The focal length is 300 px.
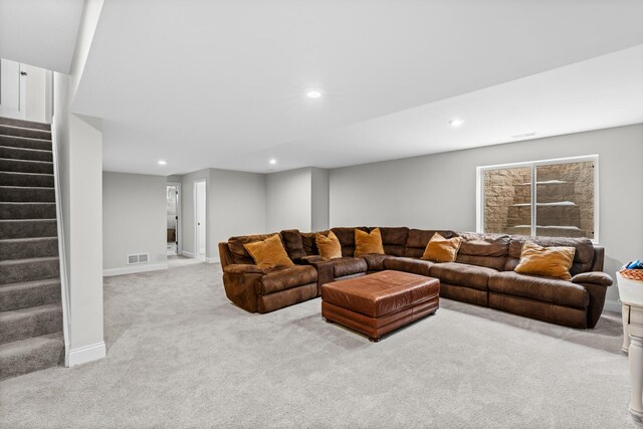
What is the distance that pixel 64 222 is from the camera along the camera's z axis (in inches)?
121

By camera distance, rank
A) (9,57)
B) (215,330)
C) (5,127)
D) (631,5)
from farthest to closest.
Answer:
(5,127), (215,330), (9,57), (631,5)

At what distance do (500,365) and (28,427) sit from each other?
329 centimetres

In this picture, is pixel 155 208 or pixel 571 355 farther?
pixel 155 208

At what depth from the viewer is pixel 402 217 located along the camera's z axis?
6242 millimetres

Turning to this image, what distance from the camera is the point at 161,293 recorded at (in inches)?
183

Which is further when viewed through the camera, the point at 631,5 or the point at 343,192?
the point at 343,192

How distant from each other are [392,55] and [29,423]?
3041 mm

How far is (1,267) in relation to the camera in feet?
9.32

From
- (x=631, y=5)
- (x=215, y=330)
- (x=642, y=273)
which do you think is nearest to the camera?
(x=631, y=5)

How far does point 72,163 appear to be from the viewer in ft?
8.44

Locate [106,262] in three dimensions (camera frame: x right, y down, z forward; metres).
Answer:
(-4.28, 0.96, 6.03)

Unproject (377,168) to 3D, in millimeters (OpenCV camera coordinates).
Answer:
(1235, -1023, 6684)

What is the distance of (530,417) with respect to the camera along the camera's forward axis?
186 cm

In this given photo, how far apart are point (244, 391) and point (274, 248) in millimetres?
2414

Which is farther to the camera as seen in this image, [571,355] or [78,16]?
[571,355]

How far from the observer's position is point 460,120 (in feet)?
11.8

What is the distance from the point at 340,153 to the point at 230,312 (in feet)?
11.2

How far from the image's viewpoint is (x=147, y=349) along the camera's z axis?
2.78 m

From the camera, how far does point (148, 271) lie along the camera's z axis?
21.0ft

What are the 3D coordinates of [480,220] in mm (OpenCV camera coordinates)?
(2751, 104, 5215)

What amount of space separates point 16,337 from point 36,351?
0.96ft

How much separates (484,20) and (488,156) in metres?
4.23
